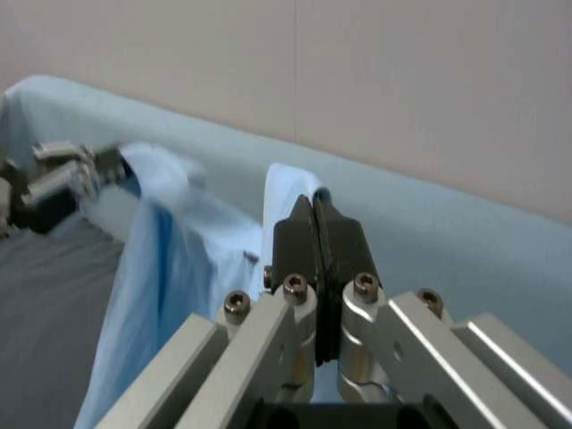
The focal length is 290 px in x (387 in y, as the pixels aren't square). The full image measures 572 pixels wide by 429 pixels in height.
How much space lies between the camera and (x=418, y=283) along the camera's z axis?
0.51 meters

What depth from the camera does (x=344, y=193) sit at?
58.2 centimetres
